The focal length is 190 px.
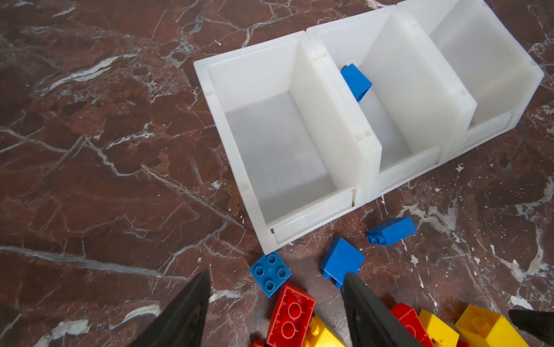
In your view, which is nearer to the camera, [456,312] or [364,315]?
[364,315]

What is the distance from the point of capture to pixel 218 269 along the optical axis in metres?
0.21

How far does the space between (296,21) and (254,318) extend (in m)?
0.39

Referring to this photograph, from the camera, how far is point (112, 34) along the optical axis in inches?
11.03

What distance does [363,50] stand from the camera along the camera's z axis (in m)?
0.27

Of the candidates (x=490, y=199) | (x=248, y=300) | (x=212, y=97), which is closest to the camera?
(x=212, y=97)

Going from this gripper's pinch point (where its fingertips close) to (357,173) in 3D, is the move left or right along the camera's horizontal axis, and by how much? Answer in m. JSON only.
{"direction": "right", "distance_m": 0.080}

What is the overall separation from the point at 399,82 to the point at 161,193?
0.32m

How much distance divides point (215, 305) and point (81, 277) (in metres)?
0.14

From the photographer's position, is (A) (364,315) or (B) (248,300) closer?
(A) (364,315)

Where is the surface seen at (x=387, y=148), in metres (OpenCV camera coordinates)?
(0.152, -0.030, 0.266)

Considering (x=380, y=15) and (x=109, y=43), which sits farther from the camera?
(x=109, y=43)

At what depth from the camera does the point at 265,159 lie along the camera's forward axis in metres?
0.25

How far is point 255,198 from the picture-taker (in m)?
0.16

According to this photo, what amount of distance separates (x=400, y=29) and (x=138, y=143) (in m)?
0.34

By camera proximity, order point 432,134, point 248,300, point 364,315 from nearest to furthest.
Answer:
point 364,315 → point 248,300 → point 432,134

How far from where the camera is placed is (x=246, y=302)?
0.21 meters

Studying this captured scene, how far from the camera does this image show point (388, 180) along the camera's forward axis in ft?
0.70

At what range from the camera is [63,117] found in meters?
0.24

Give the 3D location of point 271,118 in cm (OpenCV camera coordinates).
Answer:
(-0.7, -6.6, 26.1)

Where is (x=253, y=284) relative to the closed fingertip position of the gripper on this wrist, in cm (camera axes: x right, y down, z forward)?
(-2.4, 6.3, 11.7)

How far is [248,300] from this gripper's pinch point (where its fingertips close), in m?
0.14

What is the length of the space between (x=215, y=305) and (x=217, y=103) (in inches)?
7.45

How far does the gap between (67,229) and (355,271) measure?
313 mm

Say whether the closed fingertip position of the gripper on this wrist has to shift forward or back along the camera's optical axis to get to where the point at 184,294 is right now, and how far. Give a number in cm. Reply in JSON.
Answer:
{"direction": "back", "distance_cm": 1.7}

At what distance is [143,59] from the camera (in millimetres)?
274

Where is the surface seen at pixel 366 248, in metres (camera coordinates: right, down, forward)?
(0.106, 0.084, 0.232)
